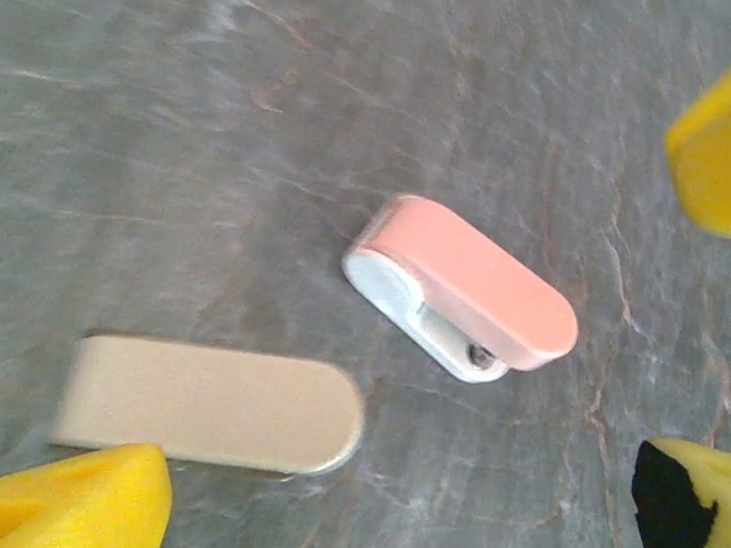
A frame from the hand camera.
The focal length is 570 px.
distance camera to the pink stapler at (465,290): 15.8 cm.
the pink stapler at (465,290) long side: 6.5 cm.
